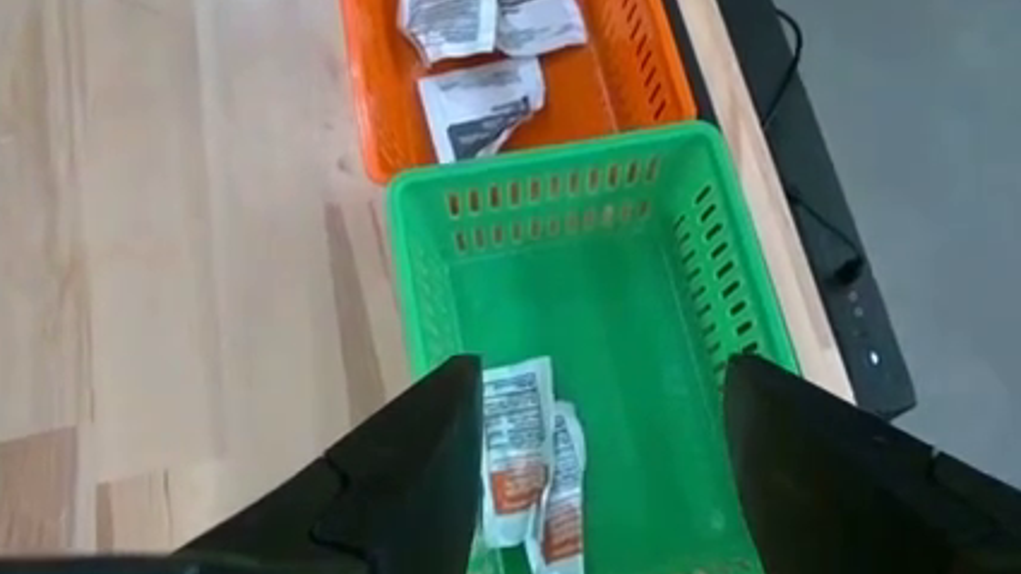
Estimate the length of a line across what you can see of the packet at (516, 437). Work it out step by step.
Actual span ~ 6.1 cm
Endpoints: (513, 547), (518, 366)
Apparent span = sqrt((518 - 513)**2 + (547 - 366)**2) = 181 px
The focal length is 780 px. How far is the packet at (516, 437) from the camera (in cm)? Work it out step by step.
Depth = focal length * actual span / apparent span = 780 * 6.1 / 181 = 26.3 cm
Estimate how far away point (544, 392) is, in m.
0.279
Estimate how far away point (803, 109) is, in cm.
75.1
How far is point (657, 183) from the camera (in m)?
0.285
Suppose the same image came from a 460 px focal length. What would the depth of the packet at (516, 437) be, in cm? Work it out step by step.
Depth = focal length * actual span / apparent span = 460 * 6.1 / 181 = 15.5 cm
